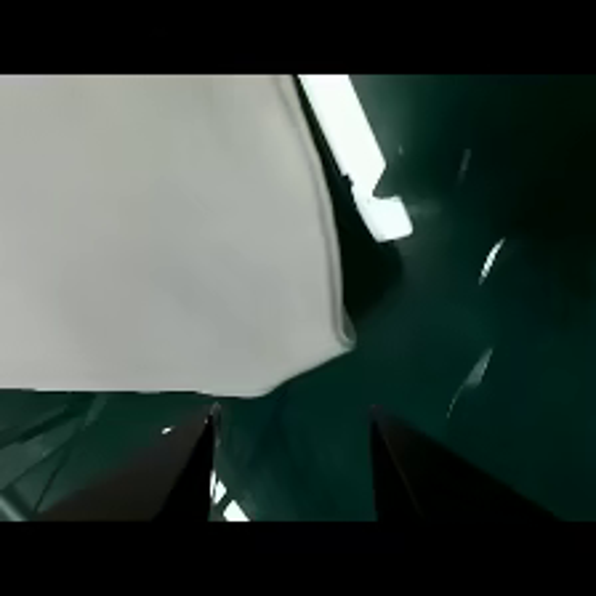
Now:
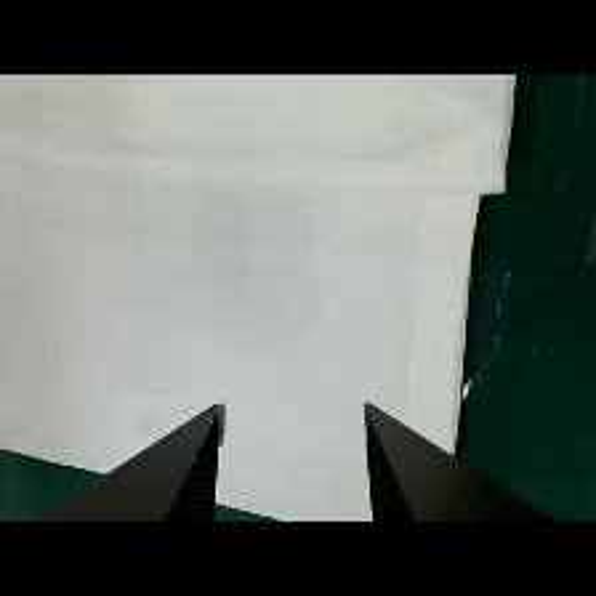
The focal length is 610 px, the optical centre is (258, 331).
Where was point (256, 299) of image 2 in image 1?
[23, 115]
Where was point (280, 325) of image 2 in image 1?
[63, 137]
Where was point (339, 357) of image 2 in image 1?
[137, 148]
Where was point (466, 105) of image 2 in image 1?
out of view
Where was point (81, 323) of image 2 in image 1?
out of view
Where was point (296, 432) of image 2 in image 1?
[151, 264]
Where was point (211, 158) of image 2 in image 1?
out of view
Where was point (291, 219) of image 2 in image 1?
out of view
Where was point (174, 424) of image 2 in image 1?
[47, 306]
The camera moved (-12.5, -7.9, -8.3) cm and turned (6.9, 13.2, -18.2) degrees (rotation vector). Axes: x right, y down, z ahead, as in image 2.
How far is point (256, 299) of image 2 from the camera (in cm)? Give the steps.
In image 1: (23, 115)
Lens distortion: small
Without the rotation = (23, 115) rotated by (-6.9, -13.2, 18.2) degrees = (-62, 87)
Shift in x = -62 - 256 = -318 px
Pixels from centre = -62 - 258 = -320 px
Depth = (focal length * move right - pixels from centre * move ahead) / shift = (610 * (-12.5) - (-320) * (-8.3)) / (-318) = (-7625 - 2656) / (-318) = -10281 / (-318) = 32.3 cm
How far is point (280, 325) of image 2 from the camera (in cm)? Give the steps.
In image 1: (63, 137)
Lens distortion: small
Without the rotation = (63, 137) rotated by (-6.9, -13.2, 18.2) degrees = (-27, 124)
Shift in x = -27 - 280 = -307 px
Pixels from centre = -27 - 258 = -285 px
Depth = (focal length * move right - pixels from centre * move ahead) / shift = (610 * (-12.5) - (-285) * (-8.3)) / (-307) = (-7625 - 2365.5) / (-307) = -9990.5 / (-307) = 32.5 cm
